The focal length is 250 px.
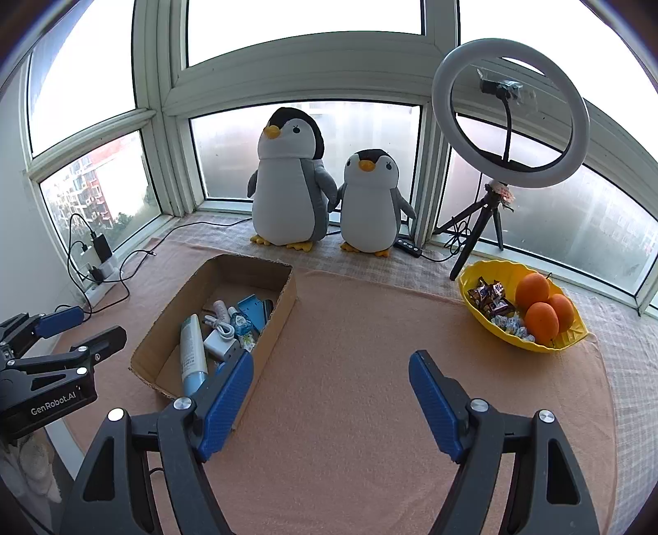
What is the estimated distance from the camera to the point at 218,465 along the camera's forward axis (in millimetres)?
228

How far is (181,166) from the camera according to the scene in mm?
613

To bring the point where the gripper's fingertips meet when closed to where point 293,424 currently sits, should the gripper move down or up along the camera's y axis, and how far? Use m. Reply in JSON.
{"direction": "down", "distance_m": 0.134}

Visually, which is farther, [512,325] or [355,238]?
[355,238]

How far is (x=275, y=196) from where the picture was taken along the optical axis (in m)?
0.487

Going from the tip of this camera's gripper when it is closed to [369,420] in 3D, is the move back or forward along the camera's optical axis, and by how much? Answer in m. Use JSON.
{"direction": "forward", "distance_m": 0.150}

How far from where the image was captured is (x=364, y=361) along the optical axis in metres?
0.343

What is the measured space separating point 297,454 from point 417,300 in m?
0.313

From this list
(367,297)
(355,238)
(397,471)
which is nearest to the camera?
(397,471)

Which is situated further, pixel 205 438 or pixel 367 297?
pixel 367 297

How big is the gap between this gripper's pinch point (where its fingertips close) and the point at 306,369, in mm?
223

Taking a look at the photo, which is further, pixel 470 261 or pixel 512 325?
pixel 470 261

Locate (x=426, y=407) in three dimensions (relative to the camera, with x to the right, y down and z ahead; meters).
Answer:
(0.038, 0.048, 0.087)

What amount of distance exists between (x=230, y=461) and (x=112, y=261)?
22.44 inches

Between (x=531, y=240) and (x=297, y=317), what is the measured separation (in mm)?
586

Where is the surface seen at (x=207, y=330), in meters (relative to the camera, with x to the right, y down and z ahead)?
(-0.202, 0.073, 0.378)

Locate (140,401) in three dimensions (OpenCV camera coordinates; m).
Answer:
(-0.288, 0.177, 0.276)

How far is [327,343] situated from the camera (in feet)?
1.207

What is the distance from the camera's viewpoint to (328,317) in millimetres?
403

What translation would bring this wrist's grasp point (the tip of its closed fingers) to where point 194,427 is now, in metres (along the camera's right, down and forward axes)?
(-0.045, 0.009, -0.066)

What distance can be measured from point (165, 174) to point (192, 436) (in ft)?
2.644

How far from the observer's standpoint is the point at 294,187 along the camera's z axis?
47.2cm

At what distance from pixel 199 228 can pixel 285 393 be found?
0.552m

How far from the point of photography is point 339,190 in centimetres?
49.3

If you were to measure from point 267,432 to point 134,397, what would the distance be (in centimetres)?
22.9

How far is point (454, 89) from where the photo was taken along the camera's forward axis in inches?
11.53

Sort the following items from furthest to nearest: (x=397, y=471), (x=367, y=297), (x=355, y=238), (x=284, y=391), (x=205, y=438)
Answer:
(x=355, y=238) > (x=367, y=297) > (x=284, y=391) > (x=397, y=471) > (x=205, y=438)
